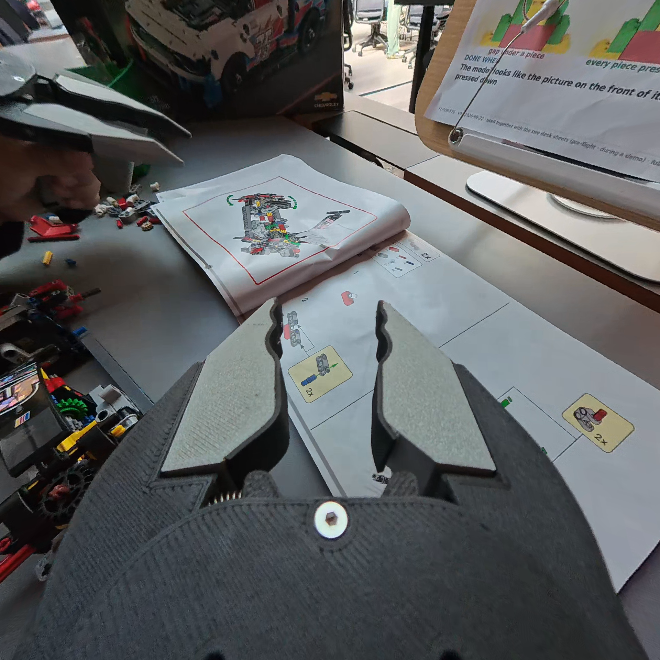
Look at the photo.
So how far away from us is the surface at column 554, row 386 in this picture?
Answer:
17.6 centimetres
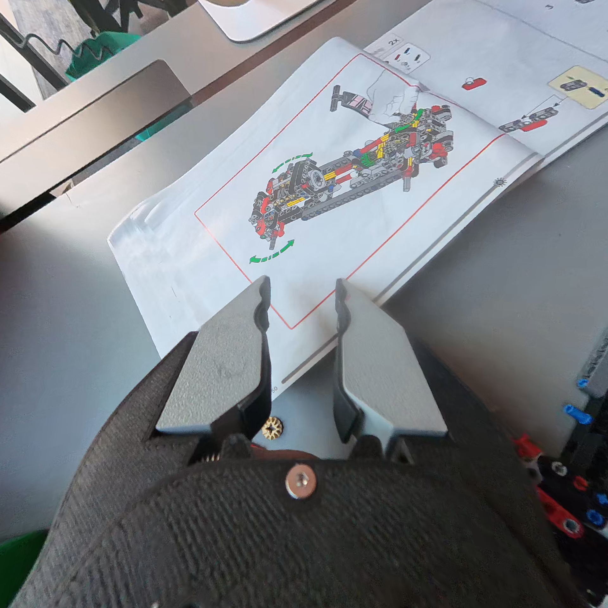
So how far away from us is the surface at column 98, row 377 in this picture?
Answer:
19.2 centimetres
